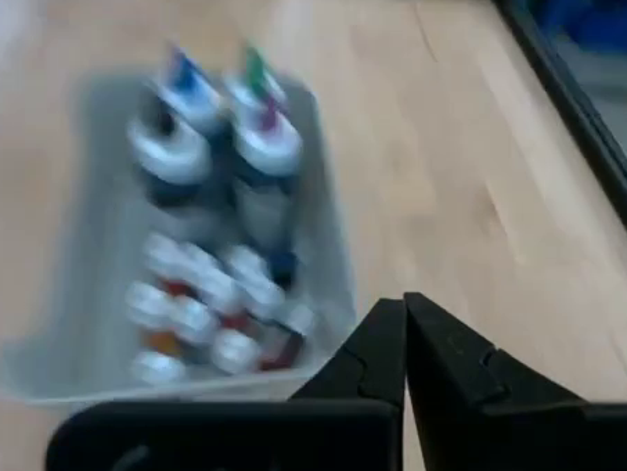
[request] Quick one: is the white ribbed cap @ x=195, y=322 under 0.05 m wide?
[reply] yes
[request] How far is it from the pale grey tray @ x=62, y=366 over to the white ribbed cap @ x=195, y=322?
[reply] 0.071 m
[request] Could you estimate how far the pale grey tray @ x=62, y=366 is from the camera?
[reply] 0.221 m
